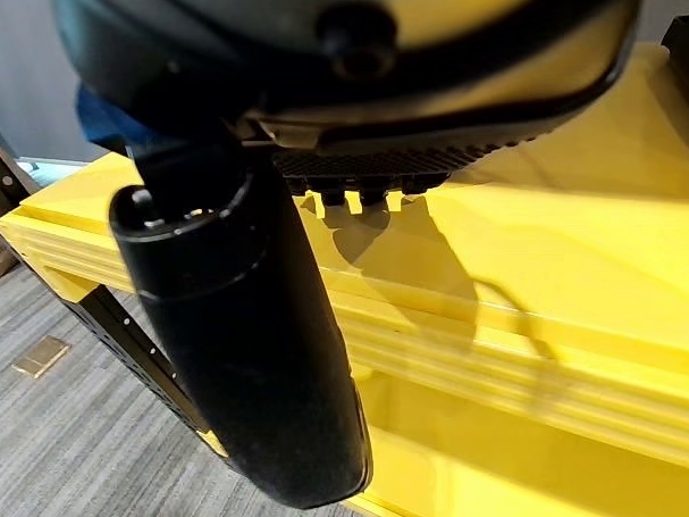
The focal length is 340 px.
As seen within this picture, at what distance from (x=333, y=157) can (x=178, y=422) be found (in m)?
0.85

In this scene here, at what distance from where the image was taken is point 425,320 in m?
0.14

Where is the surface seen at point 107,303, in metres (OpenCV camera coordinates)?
(-0.256, 0.049, 0.372)

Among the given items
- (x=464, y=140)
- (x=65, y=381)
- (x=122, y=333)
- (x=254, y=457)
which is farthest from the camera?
(x=65, y=381)

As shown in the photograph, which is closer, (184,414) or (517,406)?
(517,406)

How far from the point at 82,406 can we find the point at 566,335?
1.01 metres

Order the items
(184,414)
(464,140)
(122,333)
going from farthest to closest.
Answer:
1. (184,414)
2. (122,333)
3. (464,140)

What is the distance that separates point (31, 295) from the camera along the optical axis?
1072mm

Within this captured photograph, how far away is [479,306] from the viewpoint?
136 mm

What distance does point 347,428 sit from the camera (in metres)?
0.10

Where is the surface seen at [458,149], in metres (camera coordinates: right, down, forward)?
(0.022, -0.021, 0.066)

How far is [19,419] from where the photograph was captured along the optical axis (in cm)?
78.5

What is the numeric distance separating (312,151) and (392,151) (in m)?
0.02

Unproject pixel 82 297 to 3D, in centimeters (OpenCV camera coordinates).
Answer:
(-25.6, 3.8, 33.7)

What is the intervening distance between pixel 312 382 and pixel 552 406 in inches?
4.07

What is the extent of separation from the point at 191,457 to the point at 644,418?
0.78 metres

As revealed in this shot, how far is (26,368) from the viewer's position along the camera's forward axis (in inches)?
34.71

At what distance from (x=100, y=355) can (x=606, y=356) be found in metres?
1.08

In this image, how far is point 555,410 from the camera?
130 millimetres

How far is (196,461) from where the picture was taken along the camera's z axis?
0.68 meters

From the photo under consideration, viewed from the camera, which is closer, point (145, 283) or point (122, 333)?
point (145, 283)

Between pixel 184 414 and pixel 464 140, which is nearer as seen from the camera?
pixel 464 140

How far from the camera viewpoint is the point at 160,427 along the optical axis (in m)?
0.74
